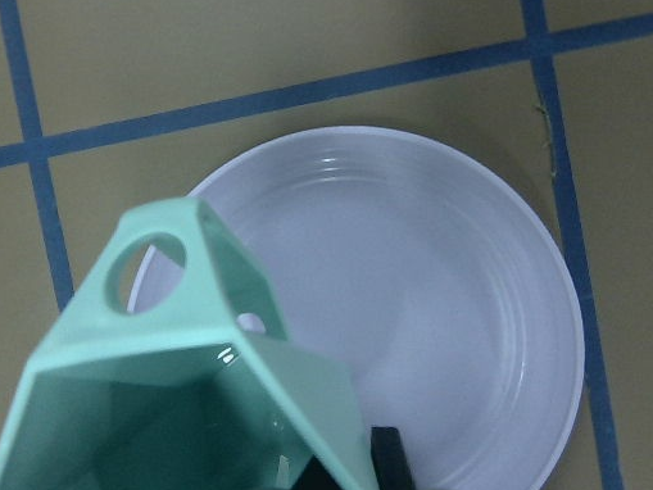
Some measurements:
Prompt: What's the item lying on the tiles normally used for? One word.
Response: Eating

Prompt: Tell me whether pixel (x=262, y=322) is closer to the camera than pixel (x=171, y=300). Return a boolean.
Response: False

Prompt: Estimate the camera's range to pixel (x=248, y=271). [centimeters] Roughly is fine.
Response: Roughly 23 cm from the viewpoint.

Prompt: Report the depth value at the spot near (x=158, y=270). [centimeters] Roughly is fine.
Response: About 26 cm.

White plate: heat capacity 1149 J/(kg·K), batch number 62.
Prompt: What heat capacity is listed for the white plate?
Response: 1149 J/(kg·K)

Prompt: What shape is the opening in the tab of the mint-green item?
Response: Round hole

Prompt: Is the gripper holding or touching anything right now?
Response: It looks to be holding a mint-green plastic item, though the grip itself is hard to see.

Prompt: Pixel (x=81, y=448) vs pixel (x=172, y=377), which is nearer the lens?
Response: Pixel (x=81, y=448), I think.

